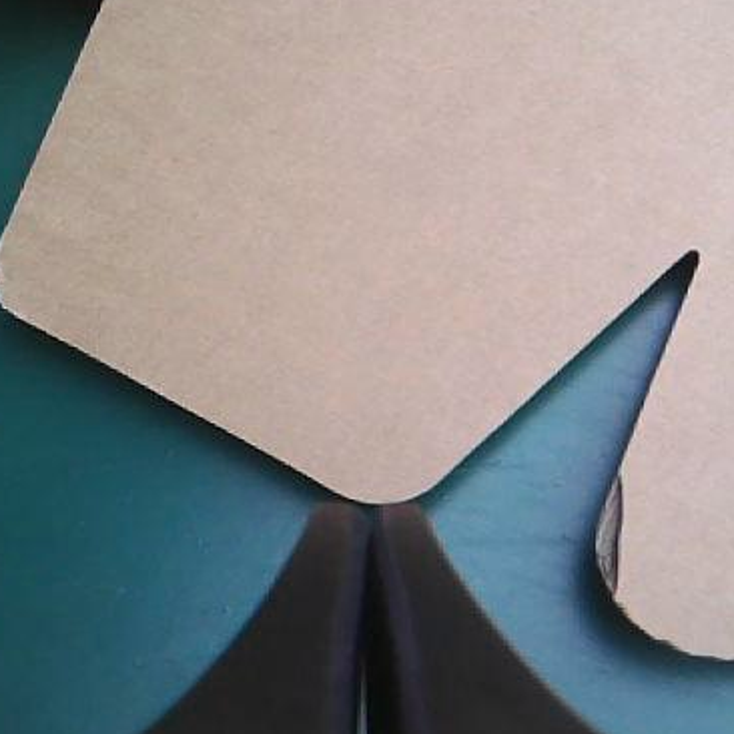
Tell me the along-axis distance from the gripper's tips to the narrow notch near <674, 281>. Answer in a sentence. Along the gripper's pointing direction, the narrow notch near <674, 281> lies ahead of the fingertips by 5.2in.
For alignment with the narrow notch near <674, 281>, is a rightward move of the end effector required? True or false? true
